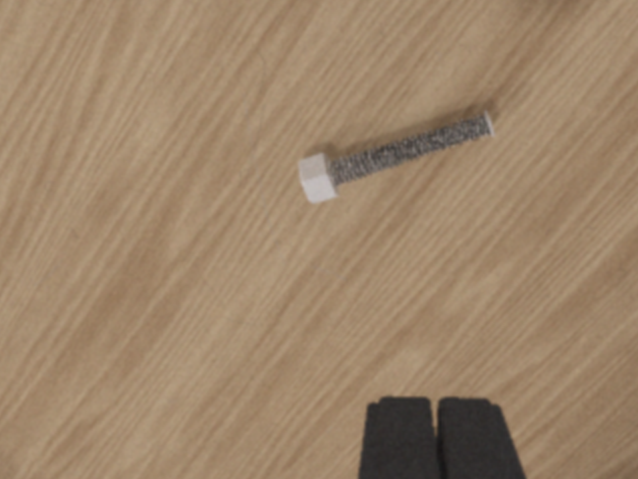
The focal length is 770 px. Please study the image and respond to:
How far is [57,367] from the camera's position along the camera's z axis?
332 mm

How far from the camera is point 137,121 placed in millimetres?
272

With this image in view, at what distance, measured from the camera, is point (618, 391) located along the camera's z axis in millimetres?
331

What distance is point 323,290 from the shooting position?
30.8cm

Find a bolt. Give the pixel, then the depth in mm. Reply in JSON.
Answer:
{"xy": [373, 160], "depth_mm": 264}

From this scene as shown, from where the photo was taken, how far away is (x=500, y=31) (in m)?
0.250

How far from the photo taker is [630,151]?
0.271 metres

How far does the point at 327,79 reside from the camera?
261 mm
